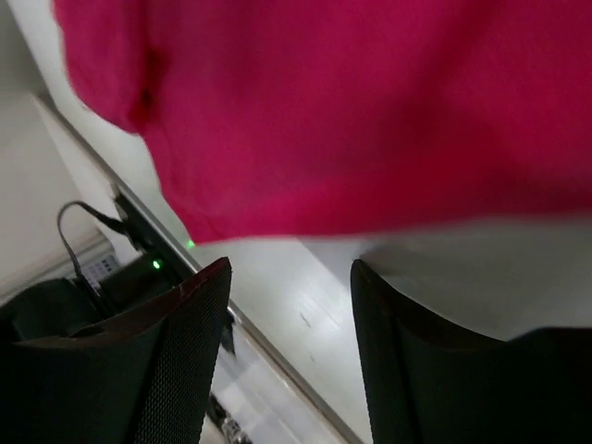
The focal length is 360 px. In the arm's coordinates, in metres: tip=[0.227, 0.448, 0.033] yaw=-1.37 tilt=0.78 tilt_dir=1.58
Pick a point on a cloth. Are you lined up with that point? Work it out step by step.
Cloth: pixel (319, 116)
Spot straight below the gripper: (321, 242)
Gap right in the image ≈ -0.001 m
Gap up in the image ≈ 0.059 m
Image right, in the arm's axes = (cos(yaw), sin(yaw)) = (cos(-1.37), sin(-1.37)) = (0.199, -0.980)
Image up, in the arm's axes = (-sin(yaw), cos(yaw)) = (0.980, 0.199)
Move = gap right · image right + gap up · image up = -0.001 · (0.199, -0.980) + 0.059 · (0.980, 0.199) = (0.058, 0.013) m
Goal = tip + move = (0.227, 0.448) + (0.058, 0.013) = (0.285, 0.461) m
Length of the move = √(0.058² + 0.013²) = 0.059 m
Lined up (within 0.02 m)? 0.059 ≥ 0.02, so no
